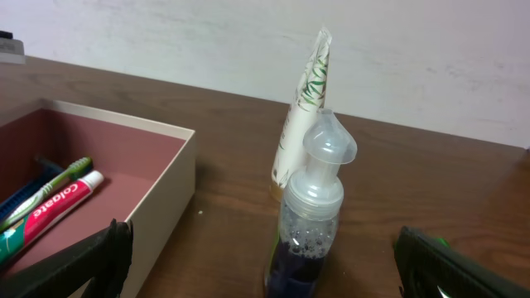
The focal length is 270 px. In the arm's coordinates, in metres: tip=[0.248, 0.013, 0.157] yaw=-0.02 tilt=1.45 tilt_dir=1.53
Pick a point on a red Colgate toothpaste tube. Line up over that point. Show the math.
Red Colgate toothpaste tube: at (39, 220)
Where the gripper would land: below the image
Offset right in the image: about -0.201 m
Offset up in the image: about 0.116 m
Image right, in the arm's axes = (cos(yaw), sin(yaw)) = (cos(-0.02), sin(-0.02)) = (1.000, -0.020)
Image up, in the arm's axes = (-sin(yaw), cos(yaw)) = (0.020, 1.000)
Move = offset right * image right + offset up * image up = -0.201 * (1.000, -0.020) + 0.116 * (0.020, 1.000) = (-0.199, 0.120) m
New position = tip + move = (0.248, 0.013) + (-0.199, 0.120) = (0.049, 0.133) m
Distance to move = sqrt((-0.199)^2 + 0.120^2) = 0.232 m
Lined up to begin with (within 0.02 m)? 0.232 >= 0.02, so no
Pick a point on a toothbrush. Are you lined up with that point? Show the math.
Toothbrush: at (79, 168)
Where the gripper would land: below the image
Offset right in the image: about -0.203 m
Offset up in the image: about 0.188 m
Image right, in the arm's axes = (cos(yaw), sin(yaw)) = (cos(-0.02), sin(-0.02)) = (1.000, -0.020)
Image up, in the arm's axes = (-sin(yaw), cos(yaw)) = (0.020, 1.000)
Move = offset right * image right + offset up * image up = -0.203 * (1.000, -0.020) + 0.188 * (0.020, 1.000) = (-0.199, 0.192) m
New position = tip + move = (0.248, 0.013) + (-0.199, 0.192) = (0.049, 0.205) m
Distance to move = sqrt((-0.199)^2 + 0.192^2) = 0.277 m
Lined up (within 0.02 m)? 0.277 >= 0.02, so no
